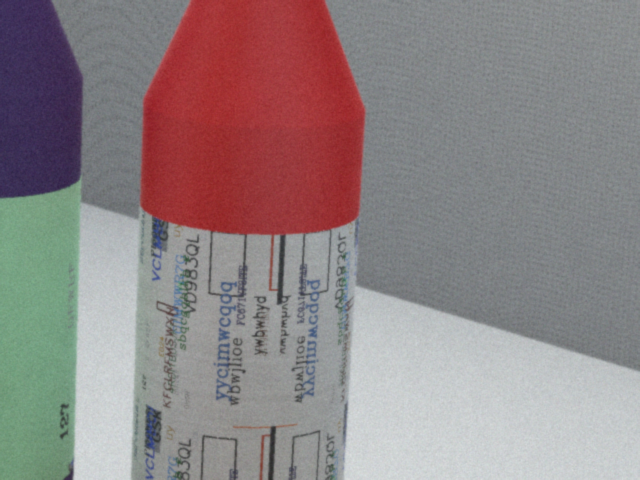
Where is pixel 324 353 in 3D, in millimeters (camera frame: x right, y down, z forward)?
(2, 39, 704)

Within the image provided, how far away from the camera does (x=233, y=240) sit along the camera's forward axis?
2.235 ft

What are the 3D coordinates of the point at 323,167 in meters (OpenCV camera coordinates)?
(0.001, -0.024, 0.684)

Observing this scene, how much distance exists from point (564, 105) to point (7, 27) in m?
2.779

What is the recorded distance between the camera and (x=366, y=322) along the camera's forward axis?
3.597 meters

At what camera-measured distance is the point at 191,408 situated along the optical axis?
2.296 feet

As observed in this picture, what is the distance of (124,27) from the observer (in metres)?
4.137

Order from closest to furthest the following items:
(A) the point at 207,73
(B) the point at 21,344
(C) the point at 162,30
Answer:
(A) the point at 207,73 → (B) the point at 21,344 → (C) the point at 162,30

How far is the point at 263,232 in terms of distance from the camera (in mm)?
681

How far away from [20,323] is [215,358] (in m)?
0.078

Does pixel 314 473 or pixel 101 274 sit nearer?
pixel 314 473

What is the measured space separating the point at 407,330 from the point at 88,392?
64.6 cm

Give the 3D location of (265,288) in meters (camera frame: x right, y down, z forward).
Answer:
(-0.018, 0.016, 0.686)

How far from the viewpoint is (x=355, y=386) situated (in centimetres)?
326.2

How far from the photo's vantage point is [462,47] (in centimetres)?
356.0

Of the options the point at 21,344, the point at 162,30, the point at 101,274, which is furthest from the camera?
the point at 162,30

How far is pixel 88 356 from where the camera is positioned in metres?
3.336

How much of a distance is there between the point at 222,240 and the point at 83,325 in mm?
2840

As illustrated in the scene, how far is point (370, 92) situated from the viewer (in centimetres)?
371.9

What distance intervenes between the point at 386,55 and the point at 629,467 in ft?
3.322

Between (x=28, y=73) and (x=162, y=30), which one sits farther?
(x=162, y=30)

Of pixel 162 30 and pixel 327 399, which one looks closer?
pixel 327 399

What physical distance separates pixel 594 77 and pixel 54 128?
8.954 ft
